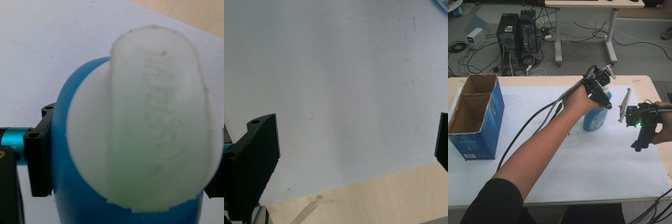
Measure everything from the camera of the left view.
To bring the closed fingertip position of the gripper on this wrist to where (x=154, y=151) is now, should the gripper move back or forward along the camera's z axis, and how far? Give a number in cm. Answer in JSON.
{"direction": "back", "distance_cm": 5.7}

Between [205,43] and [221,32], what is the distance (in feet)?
0.18

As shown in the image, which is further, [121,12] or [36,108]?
[121,12]

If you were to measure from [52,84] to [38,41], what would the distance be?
63mm

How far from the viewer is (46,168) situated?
0.08 m

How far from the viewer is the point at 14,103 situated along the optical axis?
0.762ft

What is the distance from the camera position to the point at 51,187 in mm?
86

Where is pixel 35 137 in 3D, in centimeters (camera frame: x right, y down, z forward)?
(-3.0, 1.0, 7.8)

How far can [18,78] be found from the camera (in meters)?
0.24

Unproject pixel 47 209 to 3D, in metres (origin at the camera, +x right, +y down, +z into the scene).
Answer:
(-0.067, 0.101, 0.206)

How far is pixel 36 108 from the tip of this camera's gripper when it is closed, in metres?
0.15

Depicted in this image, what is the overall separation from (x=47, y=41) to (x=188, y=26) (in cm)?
18.6

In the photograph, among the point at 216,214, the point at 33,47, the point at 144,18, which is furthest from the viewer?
the point at 144,18

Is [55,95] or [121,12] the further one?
[121,12]

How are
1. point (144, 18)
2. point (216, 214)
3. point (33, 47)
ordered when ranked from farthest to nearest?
point (144, 18) → point (33, 47) → point (216, 214)

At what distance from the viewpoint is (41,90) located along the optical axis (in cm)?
23.8

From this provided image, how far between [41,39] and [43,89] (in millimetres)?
68

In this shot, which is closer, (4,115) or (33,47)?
(4,115)

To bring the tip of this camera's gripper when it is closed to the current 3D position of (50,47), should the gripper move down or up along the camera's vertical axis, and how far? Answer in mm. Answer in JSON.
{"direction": "up", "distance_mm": 90}

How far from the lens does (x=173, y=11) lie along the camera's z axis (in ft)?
0.99

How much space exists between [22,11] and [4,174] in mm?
268

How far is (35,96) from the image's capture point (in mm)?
236

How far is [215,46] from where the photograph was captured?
0.27 meters

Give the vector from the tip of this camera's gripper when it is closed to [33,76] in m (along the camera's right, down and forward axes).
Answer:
(-0.101, -0.050, 0.128)

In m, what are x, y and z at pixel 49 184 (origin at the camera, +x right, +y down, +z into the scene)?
(-0.027, 0.031, 0.085)

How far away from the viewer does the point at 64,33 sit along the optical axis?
260mm

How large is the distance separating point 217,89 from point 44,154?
0.777 feet
